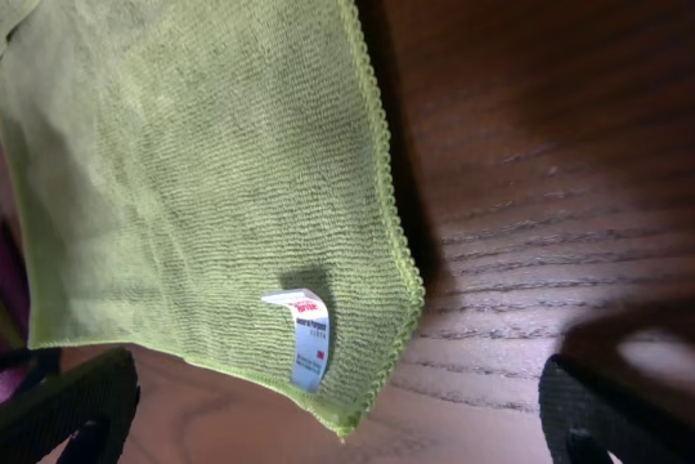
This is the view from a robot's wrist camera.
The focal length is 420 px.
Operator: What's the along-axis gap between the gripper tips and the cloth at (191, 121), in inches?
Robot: 3 in
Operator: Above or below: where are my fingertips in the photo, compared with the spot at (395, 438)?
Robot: above
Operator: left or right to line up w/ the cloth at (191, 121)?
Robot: left
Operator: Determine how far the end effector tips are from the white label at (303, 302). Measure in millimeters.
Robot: 47 mm
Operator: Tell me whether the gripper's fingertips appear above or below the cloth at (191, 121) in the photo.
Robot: below
